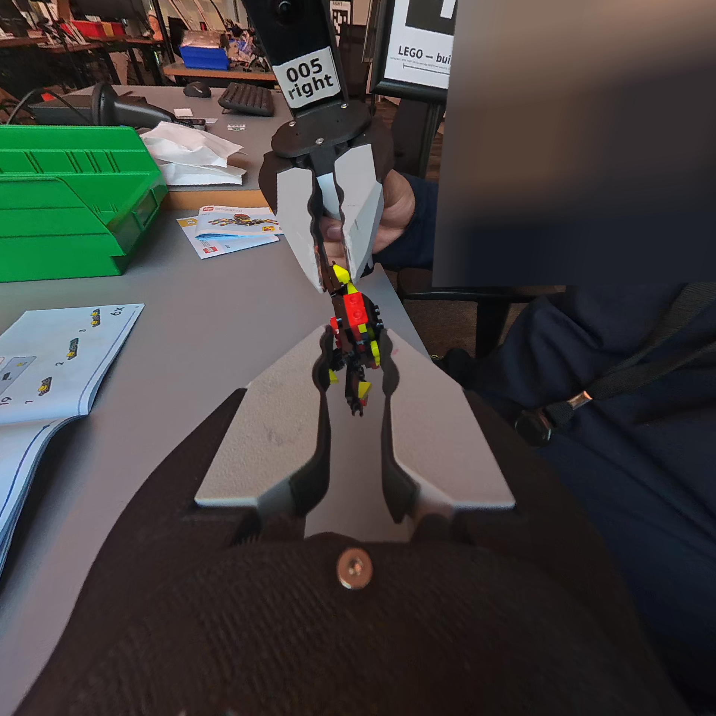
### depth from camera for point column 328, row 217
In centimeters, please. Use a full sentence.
From the viewpoint of this photo, point column 328, row 217 is 23.6 cm away.

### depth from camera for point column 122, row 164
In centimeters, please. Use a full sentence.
From the viewpoint of this photo, point column 122, row 164 is 41.5 cm away.

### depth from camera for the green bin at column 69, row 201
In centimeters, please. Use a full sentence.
From the viewpoint of this photo, the green bin at column 69, row 201 is 27.1 cm away.

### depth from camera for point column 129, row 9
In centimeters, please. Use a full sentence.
From the viewpoint of this photo, point column 129, row 9 is 466.1 cm away.

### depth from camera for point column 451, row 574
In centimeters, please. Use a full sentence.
From the viewpoint of this photo, point column 451, row 574 is 4.9 cm away.

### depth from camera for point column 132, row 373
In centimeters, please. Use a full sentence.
From the viewpoint of this photo, point column 132, row 373 is 24.4 cm away.

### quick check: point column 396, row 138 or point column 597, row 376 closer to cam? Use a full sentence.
The nearer to the camera, of point column 396, row 138 and point column 597, row 376, is point column 597, row 376.

